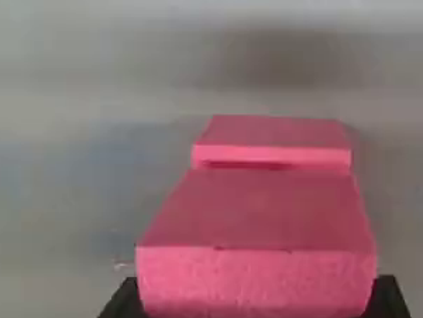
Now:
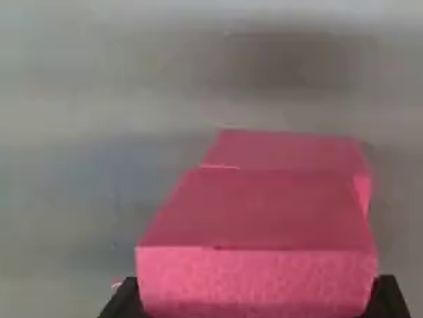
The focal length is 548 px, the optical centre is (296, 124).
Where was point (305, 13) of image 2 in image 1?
[293, 8]
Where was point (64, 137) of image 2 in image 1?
[68, 132]
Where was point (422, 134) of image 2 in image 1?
[407, 119]
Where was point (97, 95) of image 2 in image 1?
[99, 91]
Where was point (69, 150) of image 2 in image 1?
[74, 144]
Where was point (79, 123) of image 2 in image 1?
[82, 118]
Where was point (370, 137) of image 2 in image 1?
[358, 123]
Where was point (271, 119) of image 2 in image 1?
[264, 109]
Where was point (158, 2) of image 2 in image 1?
[154, 1]
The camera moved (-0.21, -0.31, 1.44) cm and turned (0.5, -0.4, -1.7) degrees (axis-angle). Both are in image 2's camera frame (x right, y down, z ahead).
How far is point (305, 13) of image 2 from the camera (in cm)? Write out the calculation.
Same point in image 1: (293, 8)
Lens distortion: small
Without the rotation = (293, 8) rotated by (-0.5, 0.4, 1.7) degrees = (300, 13)
Shift in x = 300 - 305 = -5 px, too small to triangulate
Depth ≈ 23.8 cm
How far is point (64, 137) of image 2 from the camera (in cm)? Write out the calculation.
Same point in image 1: (68, 132)
Lens distortion: small
Without the rotation = (68, 132) rotated by (-0.5, 0.4, 1.7) degrees = (72, 130)
Shift in x = 72 - 64 = 8 px, too small to triangulate
Depth ≈ 24.9 cm
